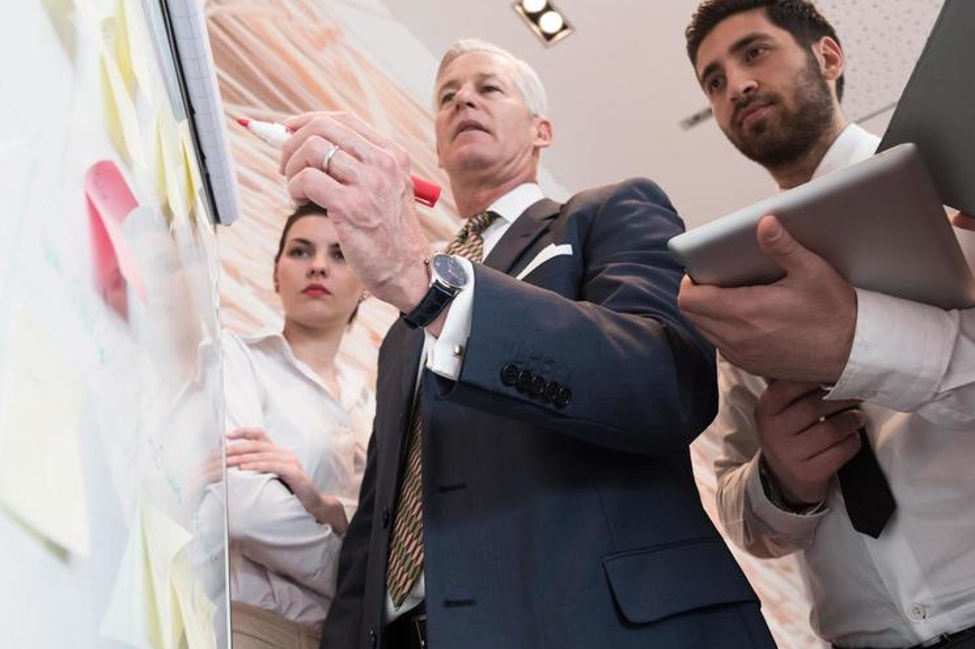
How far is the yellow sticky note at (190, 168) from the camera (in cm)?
86.6
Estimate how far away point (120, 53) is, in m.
0.56
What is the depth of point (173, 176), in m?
0.73
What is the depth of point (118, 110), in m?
0.54
